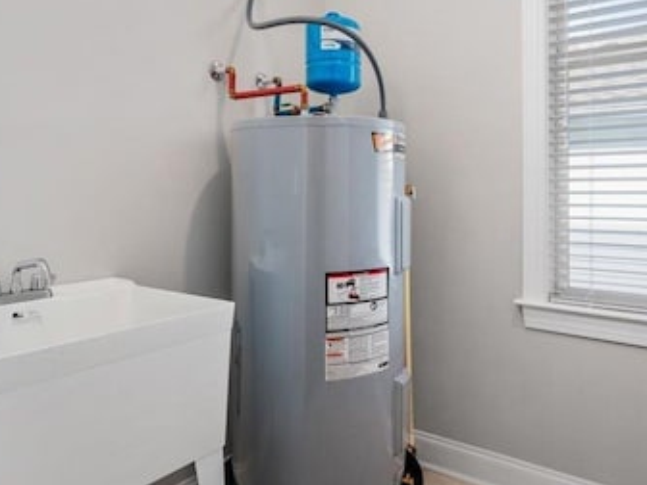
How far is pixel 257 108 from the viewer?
190cm

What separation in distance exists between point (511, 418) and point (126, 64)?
1693 mm

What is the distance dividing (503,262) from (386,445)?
2.36ft

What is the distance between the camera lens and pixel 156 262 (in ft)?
5.33

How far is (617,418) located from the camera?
160 cm

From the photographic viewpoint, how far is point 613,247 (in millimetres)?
1575

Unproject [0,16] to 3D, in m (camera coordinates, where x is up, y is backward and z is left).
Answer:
(0.54, -1.25, 0.76)

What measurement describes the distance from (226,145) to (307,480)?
3.49 ft

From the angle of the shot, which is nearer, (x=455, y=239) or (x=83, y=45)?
(x=83, y=45)

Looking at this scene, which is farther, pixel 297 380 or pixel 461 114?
pixel 461 114

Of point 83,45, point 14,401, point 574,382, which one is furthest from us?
point 574,382

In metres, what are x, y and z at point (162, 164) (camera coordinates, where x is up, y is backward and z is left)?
(0.25, -1.61, 0.48)

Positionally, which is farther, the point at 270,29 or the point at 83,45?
the point at 270,29

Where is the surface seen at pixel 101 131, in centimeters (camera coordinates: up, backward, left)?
(31, -145, 60)

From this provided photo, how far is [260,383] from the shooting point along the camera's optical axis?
1.52 meters

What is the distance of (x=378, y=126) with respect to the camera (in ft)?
4.71

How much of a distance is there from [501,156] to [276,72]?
2.98 feet

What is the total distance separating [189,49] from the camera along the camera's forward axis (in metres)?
1.63

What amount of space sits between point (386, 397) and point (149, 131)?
105 cm

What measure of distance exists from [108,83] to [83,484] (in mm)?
989

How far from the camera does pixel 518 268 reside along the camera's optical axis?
5.70ft

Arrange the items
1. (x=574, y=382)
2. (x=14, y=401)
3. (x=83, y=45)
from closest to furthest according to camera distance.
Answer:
(x=14, y=401), (x=83, y=45), (x=574, y=382)

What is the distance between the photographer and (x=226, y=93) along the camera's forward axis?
175 centimetres
